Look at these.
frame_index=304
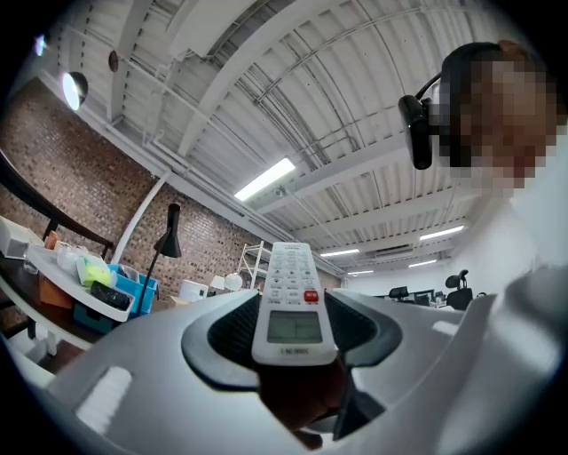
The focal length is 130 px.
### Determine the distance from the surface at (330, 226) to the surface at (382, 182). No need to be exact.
The surface at (330, 226) and the surface at (382, 182) sit about 1.7 meters from each other.

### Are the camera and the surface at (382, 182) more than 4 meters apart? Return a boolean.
False

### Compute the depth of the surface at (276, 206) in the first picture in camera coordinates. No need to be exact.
The surface at (276, 206) in the first picture is at a depth of 2.6 meters.

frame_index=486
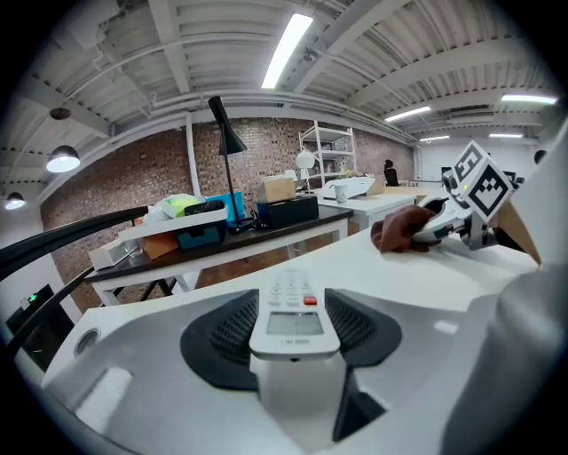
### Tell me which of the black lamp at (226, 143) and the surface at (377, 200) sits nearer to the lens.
Of the black lamp at (226, 143) and the surface at (377, 200), the shallower in depth is the black lamp at (226, 143).

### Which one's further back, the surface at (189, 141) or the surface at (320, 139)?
Between the surface at (320, 139) and the surface at (189, 141), the one that lies farther from the camera is the surface at (320, 139).

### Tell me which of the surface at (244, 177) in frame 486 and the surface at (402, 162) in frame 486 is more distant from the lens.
Given the surface at (244, 177) in frame 486 and the surface at (402, 162) in frame 486, the farther one from the lens is the surface at (402, 162) in frame 486.

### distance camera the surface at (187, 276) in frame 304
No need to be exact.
The surface at (187, 276) in frame 304 is at a depth of 1.9 meters.

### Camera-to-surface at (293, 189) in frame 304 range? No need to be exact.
The camera sees the surface at (293, 189) in frame 304 at a depth of 2.3 meters.

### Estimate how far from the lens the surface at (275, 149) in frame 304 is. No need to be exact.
In camera coordinates, the surface at (275, 149) in frame 304 has a depth of 1.9 meters.

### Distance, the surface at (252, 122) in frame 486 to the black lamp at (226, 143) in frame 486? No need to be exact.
The straight-line distance between the surface at (252, 122) in frame 486 and the black lamp at (226, 143) in frame 486 is 2.4 meters.

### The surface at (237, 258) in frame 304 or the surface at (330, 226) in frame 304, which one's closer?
Comparing the surface at (330, 226) in frame 304 with the surface at (237, 258) in frame 304, the nearer to the camera is the surface at (237, 258) in frame 304.

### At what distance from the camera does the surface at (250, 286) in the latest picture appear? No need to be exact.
The camera sees the surface at (250, 286) in the latest picture at a depth of 0.2 meters.

